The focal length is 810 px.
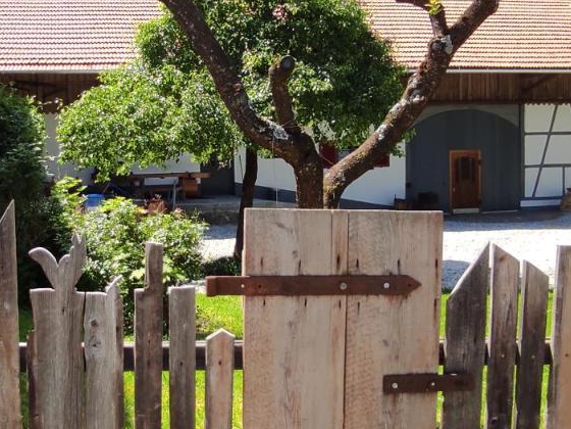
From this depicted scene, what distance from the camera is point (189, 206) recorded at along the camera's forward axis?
17484mm

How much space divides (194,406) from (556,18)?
19.4 m

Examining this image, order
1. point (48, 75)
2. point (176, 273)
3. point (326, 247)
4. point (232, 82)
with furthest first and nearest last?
point (48, 75)
point (176, 273)
point (232, 82)
point (326, 247)

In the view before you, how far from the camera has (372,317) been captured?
2.20 meters

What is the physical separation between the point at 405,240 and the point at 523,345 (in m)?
0.47

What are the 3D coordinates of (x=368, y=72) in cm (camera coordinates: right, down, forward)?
(93, -162, 932)

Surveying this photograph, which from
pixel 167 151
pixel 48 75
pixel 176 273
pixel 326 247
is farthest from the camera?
pixel 48 75

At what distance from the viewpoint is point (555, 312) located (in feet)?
7.80

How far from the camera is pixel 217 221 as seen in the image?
15.9 m

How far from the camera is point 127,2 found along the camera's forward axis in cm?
1815

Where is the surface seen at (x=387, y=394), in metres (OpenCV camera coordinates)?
(0.27, 0.48, 2.24)

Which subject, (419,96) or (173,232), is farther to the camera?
(173,232)

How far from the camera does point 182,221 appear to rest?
24.3 feet

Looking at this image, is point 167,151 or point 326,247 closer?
point 326,247

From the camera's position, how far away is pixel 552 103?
63.3 feet

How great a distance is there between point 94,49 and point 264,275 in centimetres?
1526

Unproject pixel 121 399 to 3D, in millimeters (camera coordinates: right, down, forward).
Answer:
(-447, 505, 2187)

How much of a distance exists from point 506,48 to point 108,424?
17603 mm

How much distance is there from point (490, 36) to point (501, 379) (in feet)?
57.5

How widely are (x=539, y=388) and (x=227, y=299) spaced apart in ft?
18.5

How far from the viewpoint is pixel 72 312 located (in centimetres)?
209

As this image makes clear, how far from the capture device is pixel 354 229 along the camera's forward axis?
2164 mm

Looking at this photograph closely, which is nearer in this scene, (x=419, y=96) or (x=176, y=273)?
(x=419, y=96)
